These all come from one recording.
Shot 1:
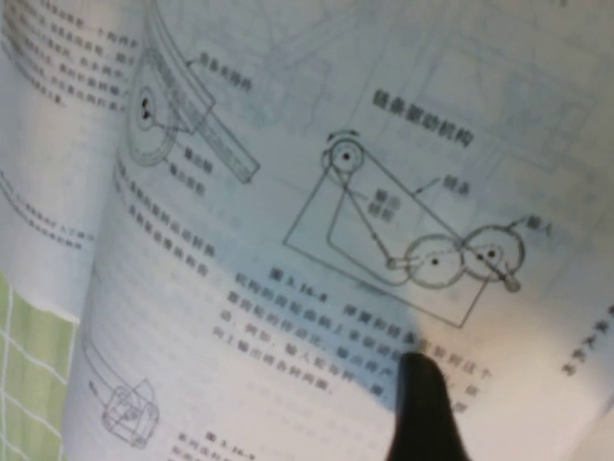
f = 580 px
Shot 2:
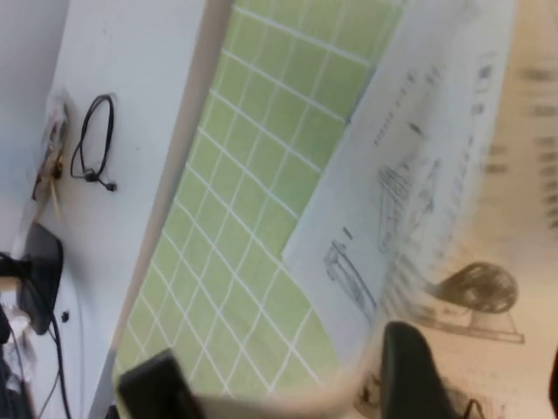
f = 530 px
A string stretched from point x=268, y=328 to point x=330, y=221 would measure 4.2 inches.
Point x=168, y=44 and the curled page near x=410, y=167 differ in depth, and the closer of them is the curled page near x=410, y=167.
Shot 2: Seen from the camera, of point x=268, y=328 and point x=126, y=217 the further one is point x=126, y=217.
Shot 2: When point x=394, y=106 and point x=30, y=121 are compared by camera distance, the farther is point x=30, y=121.
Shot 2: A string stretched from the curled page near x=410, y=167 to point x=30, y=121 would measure 41.5 inches.
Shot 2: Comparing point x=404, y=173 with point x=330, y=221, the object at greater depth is point x=330, y=221.
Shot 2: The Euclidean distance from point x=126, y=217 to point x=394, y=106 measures 17.9 inches.
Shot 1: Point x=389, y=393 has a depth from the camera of 5.4 inches.
